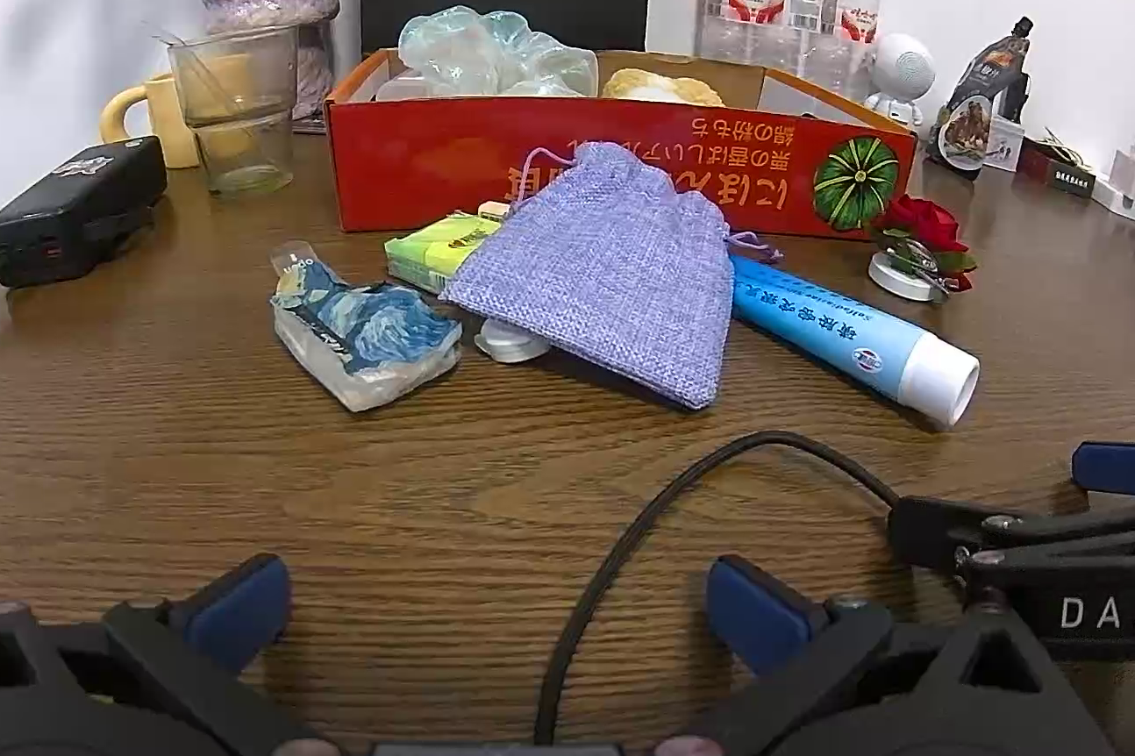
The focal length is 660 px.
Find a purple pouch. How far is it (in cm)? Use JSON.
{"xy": [612, 271], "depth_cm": 23.1}
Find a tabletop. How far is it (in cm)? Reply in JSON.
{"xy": [156, 481], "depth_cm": 18.2}
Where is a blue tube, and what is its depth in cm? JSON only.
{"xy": [849, 337], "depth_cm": 21.7}
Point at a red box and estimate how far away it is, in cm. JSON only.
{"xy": [448, 158], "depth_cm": 30.2}
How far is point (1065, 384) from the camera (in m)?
0.23
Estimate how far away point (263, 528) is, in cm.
17.0
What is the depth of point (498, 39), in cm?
36.0
